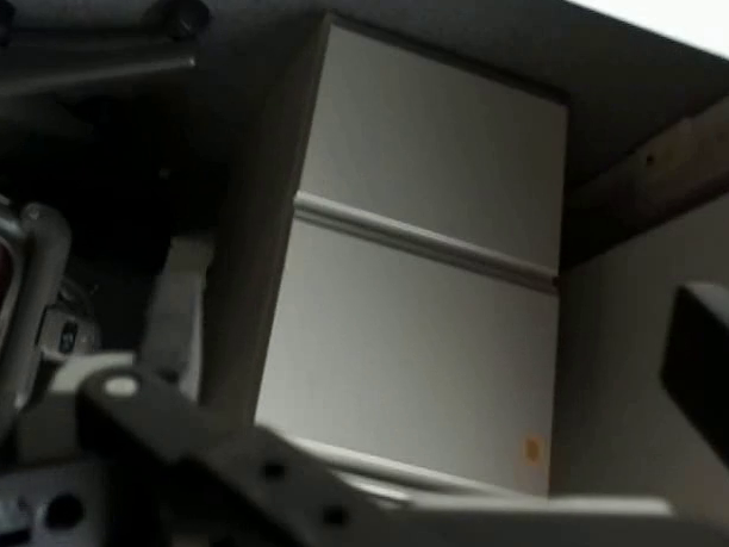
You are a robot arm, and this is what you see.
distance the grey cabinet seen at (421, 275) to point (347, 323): 0.120 m
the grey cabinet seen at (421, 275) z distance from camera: 1.075 m
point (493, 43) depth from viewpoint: 1.253 m
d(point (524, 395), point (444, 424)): 0.118 m
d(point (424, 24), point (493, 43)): 0.102 m
